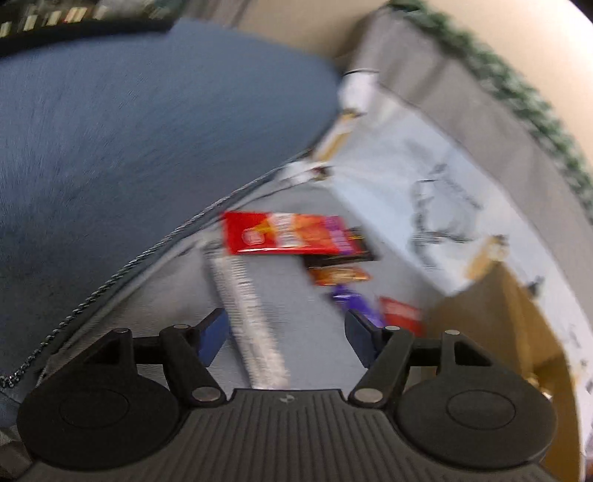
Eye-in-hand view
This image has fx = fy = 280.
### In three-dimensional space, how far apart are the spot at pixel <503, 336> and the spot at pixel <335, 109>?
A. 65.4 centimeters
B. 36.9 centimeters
B

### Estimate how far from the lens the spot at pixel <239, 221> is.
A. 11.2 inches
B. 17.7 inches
A

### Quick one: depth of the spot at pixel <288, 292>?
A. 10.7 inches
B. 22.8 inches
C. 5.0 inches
A

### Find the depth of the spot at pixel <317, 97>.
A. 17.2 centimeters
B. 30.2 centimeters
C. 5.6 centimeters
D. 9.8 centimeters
B

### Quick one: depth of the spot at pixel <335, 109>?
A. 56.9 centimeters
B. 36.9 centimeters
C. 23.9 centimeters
B

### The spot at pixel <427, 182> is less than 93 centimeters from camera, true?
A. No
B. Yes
B

